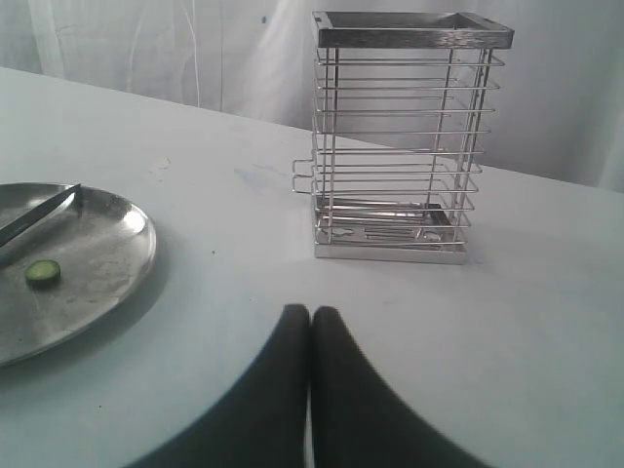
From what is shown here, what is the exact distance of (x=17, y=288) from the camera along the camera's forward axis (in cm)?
39.7

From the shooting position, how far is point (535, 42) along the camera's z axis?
0.613m

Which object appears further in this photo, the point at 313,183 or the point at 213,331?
the point at 313,183

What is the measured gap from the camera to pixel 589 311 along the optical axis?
394 millimetres

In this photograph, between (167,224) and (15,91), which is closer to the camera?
(167,224)

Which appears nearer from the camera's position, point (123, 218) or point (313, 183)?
point (123, 218)

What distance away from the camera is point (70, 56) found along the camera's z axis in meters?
0.914

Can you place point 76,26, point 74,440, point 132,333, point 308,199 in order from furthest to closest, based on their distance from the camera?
point 76,26
point 308,199
point 132,333
point 74,440

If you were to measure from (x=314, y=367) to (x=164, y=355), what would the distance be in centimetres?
27.7

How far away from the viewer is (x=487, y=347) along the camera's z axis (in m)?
0.357

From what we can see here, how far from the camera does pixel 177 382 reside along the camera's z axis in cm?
32.3

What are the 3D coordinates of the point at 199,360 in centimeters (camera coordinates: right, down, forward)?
(-7.8, 10.3, 34.0)

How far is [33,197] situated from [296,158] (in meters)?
0.311

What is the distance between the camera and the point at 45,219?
0.478 metres

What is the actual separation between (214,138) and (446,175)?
0.334m

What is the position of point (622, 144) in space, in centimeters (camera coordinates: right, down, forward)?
(40.8, -9.1, 63.5)

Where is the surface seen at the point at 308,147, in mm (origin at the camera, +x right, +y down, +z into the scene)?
(-3, -95, 685)

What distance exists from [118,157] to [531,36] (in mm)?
554

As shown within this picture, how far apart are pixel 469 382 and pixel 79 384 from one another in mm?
261

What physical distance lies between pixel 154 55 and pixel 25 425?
2.282 feet

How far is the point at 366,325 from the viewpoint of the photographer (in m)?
0.373

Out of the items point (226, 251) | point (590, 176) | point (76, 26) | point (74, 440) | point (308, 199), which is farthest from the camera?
point (76, 26)

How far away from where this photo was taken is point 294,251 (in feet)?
1.505
